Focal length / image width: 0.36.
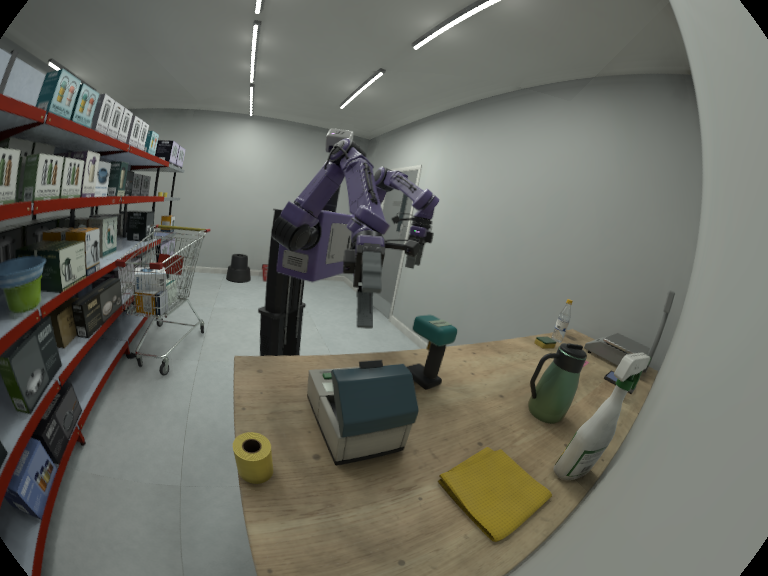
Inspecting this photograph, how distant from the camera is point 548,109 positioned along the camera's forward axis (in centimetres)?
158.6

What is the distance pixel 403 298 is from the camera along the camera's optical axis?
11.080 ft

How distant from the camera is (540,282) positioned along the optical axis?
5.788ft

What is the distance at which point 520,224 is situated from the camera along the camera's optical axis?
6.326ft

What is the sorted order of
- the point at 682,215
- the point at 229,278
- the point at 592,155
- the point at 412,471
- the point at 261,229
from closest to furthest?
the point at 412,471 < the point at 682,215 < the point at 592,155 < the point at 229,278 < the point at 261,229

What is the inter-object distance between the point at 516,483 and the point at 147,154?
2827 millimetres

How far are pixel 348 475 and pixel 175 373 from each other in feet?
6.458

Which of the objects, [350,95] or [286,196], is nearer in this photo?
[350,95]

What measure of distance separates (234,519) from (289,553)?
1.050m

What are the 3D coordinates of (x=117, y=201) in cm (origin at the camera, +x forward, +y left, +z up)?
(117.5, 180.2, 58.5)

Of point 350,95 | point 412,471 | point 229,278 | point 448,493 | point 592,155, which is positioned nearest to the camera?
point 448,493

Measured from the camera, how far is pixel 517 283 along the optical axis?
6.392 ft

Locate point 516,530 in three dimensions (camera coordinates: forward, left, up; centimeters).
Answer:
(26.6, -20.0, -36.5)

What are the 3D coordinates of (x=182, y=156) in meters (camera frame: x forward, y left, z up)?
(2.524, 2.517, 1.642)

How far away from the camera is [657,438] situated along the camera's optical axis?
0.079 m

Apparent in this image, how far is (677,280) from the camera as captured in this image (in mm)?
888

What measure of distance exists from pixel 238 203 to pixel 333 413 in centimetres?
454.2

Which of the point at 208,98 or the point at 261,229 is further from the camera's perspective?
the point at 261,229

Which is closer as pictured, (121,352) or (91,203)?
(91,203)

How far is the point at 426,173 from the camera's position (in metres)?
3.050

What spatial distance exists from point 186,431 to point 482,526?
5.335ft

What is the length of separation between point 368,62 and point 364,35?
443 mm

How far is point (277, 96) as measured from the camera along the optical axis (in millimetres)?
2845
